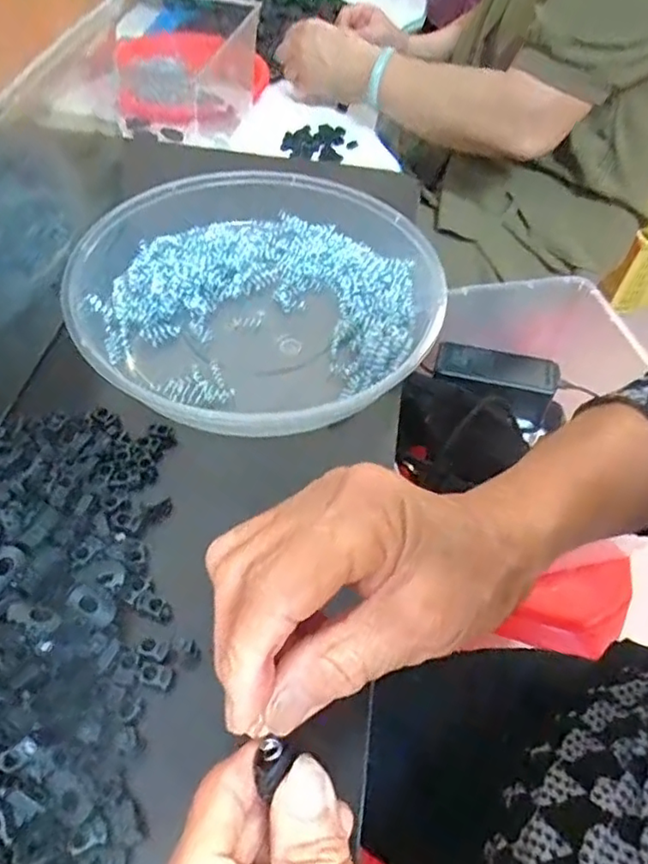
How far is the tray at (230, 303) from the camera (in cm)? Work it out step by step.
Edge pixels: (61, 303), (448, 303)
True span: about 25.7 cm
Span in the image = 448 - 61 = 387 px
Focal length: about 590 px
Distance = focal length * true span / span in the image = 590 * 25.7 / 387 = 39.2 cm
